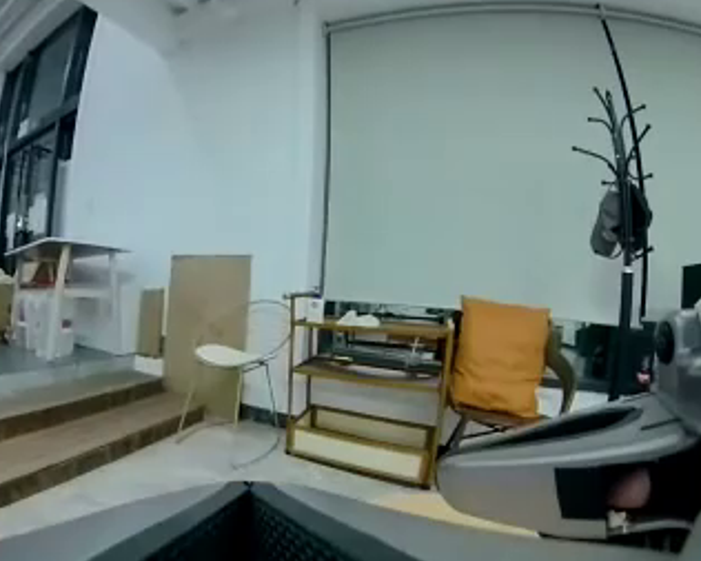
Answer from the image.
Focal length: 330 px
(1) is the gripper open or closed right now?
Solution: I can't tell for sure, since the jaws aren't clearly visible in this view.
(2) Which one's nearer, the spot at (78, 56) or the spot at (47, 353)? Reply in plain English.
Solution: Between the spot at (78, 56) and the spot at (47, 353), the one more in the foreground is the spot at (47, 353).
(3) distance camera the white chair at (240, 360)
Reply in plain English.
Solution: The white chair at (240, 360) is at a depth of 1.47 m.
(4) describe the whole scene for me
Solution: This is a bright room with white walls and a large pale roller blind. A tiered shelf cart stands between a thin-framed white chair and a chair holding an orange cushion, with a black coat stand to the right. Wooden steps on the left lead up to a raised area with a white table, and grey and dark equipment fills the foreground.
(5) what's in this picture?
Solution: It shows an indoor room with a shelf cart, a couple of chairs, a coat stand and some wooden steps, with robot or gripper parts in the foreground.
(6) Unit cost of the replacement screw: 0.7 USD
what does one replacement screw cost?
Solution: One replacement screw costs 0.7 USD.
(7) How far is the orange cushion at (500, 360) from me, looking through this camera? Reply in plain English.
Solution: The camera sees the orange cushion at (500, 360) at a depth of 1.41 m.
(8) Is the spot at (484, 355) more remote from the camera than the spot at (517, 236)?
Solution: No
